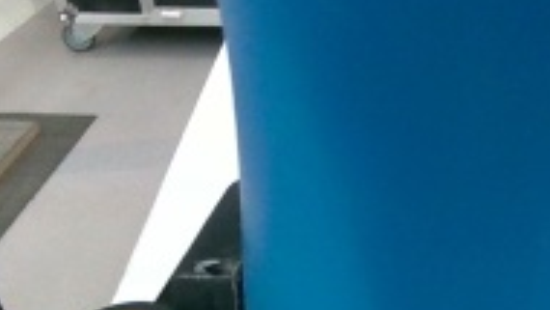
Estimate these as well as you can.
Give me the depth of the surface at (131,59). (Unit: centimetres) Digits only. 194.5
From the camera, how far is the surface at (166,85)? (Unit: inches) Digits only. 70.5
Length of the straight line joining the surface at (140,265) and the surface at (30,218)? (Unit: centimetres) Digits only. 115.3
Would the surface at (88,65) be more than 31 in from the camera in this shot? Yep.
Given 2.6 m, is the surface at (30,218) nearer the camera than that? Yep.
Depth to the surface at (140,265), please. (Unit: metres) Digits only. 0.261
